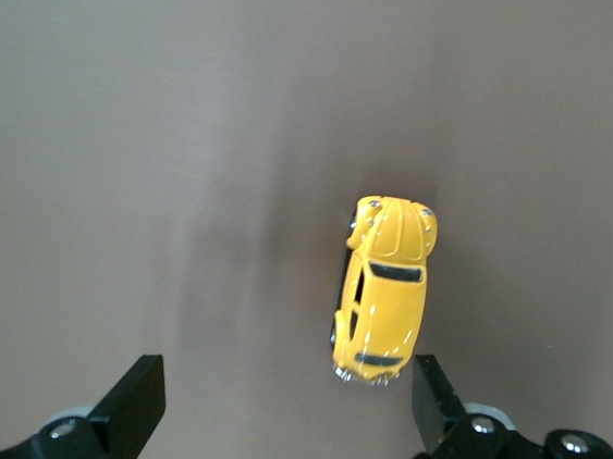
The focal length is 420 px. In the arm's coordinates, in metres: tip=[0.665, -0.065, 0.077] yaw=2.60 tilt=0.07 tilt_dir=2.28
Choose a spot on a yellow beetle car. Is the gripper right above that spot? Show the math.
Yellow beetle car: at (391, 242)
Going straight down, the gripper lands at: (288, 291)
Gap right in the picture ~ 0.055 m
Gap up in the picture ~ 0.033 m
Picture right, in the arm's axes = (cos(yaw), sin(yaw)) = (cos(2.60), sin(2.60)) = (-0.857, 0.516)
Picture up, in the arm's axes = (-sin(yaw), cos(yaw)) = (-0.516, -0.857)
Move = gap right * picture right + gap up * picture up = 0.055 * (-0.857, 0.516) + 0.033 * (-0.516, -0.857) = (-0.064, 0.000) m
New position = tip + move = (0.665, -0.065) + (-0.064, 0.000) = (0.601, -0.065) m
Length of the move = sqrt((-0.064)**2 + 0.000**2) = 0.064 m
Lined up (within 0.02 m)? 0.064 >= 0.02, so no
